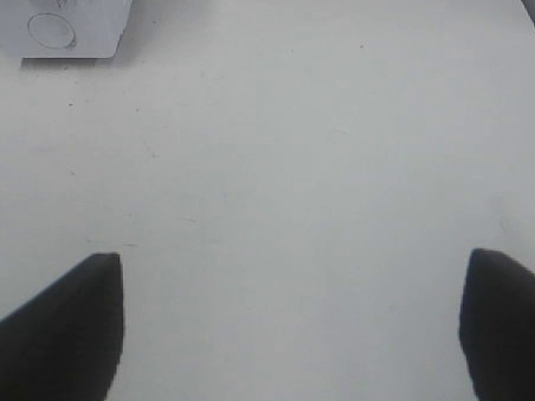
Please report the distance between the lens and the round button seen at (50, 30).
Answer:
Around 48.9 cm.
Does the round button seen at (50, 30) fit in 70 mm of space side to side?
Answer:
Yep
